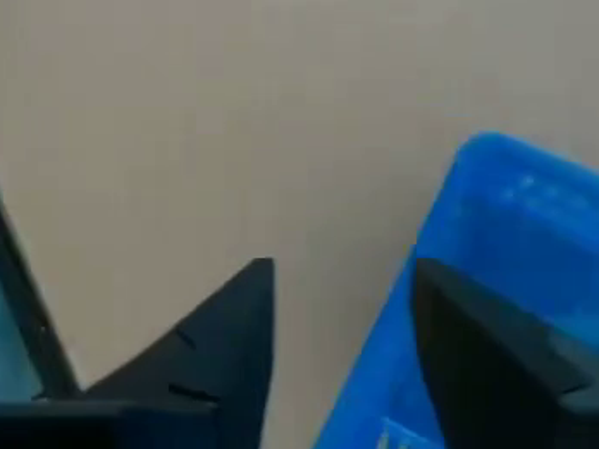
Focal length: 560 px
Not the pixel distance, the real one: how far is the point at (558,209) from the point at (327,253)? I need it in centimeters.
8.5 cm

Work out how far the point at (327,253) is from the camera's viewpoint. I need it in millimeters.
212 mm

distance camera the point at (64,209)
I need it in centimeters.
24.0 cm

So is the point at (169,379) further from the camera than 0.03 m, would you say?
yes

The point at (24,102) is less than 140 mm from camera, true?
no

